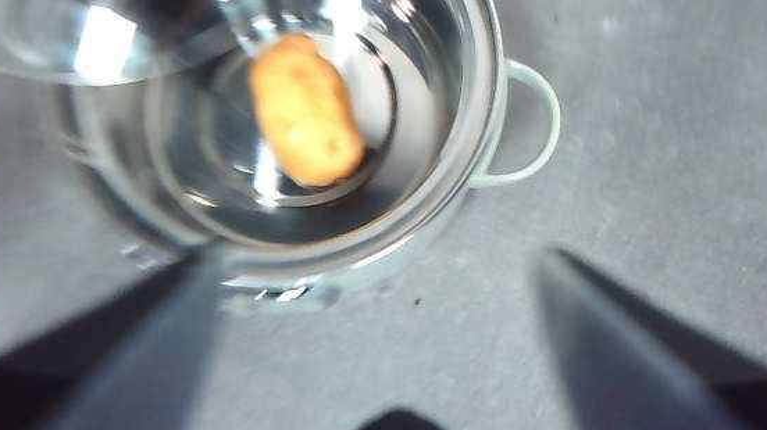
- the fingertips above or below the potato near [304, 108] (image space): below
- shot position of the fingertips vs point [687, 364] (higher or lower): higher
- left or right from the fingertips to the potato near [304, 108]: left
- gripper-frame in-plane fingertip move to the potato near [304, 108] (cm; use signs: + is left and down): 5, 4
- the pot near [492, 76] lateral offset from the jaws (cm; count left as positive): -5
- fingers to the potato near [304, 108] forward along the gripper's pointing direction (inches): 8
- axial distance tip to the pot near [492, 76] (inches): 8
